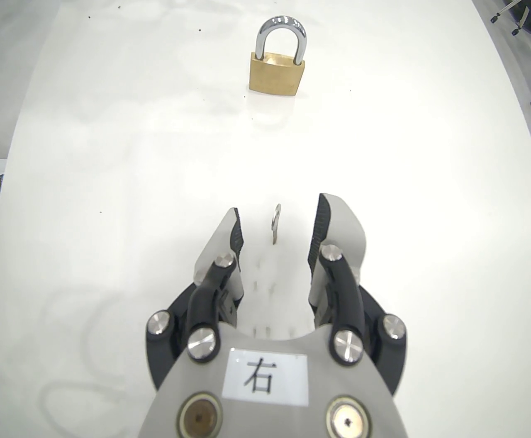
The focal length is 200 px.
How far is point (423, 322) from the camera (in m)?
0.157
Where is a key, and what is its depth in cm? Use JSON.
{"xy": [276, 223], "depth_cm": 15.7}
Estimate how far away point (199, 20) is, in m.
0.193
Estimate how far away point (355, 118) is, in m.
0.190
